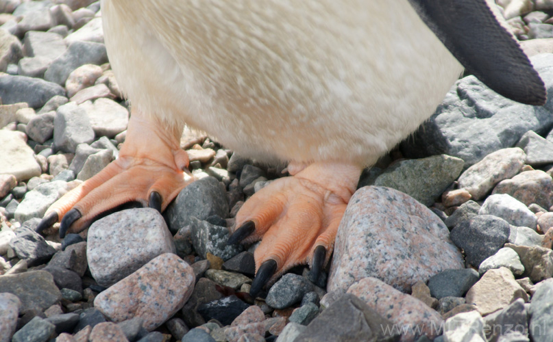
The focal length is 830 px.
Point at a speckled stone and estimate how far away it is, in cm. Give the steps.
Location: (390, 241)
Edges: (336, 240), (456, 247)
Apparent size = √((456 − 336)² + (247 − 240)²) = 120 px
True size ≈ 6.7 cm
Depth = focal length × true size ÷ apparent size = 830 × 6.7 ÷ 120 = 46.3 cm
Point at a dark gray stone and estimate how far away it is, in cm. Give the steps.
Location: (197, 203)
Edges: (166, 219), (224, 189)
Apparent size = √((224 − 166)² + (219 − 189)²) = 65 px
True size ≈ 4.4 cm
Depth = focal length × true size ÷ apparent size = 830 × 4.4 ÷ 65 = 56.2 cm
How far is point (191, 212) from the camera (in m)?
0.547
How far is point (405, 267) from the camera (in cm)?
45.0
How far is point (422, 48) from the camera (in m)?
0.499
